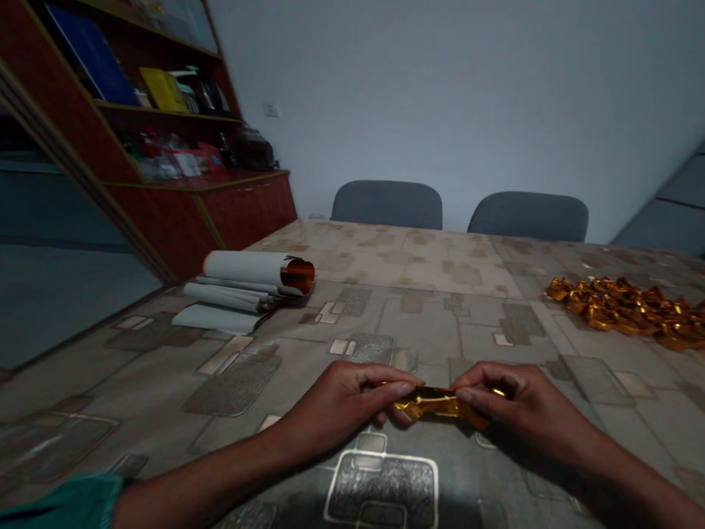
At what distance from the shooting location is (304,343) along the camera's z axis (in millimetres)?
351

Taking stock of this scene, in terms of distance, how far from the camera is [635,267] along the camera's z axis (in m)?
0.469

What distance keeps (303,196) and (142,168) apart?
0.782 m

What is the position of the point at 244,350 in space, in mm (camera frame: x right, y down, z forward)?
(-136, 150, 350)

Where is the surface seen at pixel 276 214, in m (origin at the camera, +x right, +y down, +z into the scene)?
(-0.487, -0.448, 1.696)

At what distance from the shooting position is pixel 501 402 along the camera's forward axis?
0.590ft

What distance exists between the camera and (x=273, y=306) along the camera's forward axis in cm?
40.1

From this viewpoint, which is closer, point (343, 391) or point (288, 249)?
point (343, 391)

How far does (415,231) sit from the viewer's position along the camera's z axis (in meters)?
0.738

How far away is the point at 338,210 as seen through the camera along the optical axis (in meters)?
0.873

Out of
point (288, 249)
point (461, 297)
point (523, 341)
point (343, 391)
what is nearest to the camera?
point (343, 391)

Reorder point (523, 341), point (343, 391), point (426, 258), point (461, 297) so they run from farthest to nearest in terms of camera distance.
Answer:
point (426, 258)
point (461, 297)
point (523, 341)
point (343, 391)

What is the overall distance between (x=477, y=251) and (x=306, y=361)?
0.535 meters

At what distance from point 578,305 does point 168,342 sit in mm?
653

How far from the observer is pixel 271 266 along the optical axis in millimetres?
373

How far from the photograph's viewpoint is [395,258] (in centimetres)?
56.5

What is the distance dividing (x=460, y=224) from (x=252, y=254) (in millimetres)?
1312

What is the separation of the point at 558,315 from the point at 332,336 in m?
0.395

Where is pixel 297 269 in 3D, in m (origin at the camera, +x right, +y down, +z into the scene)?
(-0.092, 0.010, 0.439)

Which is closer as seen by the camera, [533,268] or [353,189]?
[533,268]

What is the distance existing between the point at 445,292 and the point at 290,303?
0.917ft

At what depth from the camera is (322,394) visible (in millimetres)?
207
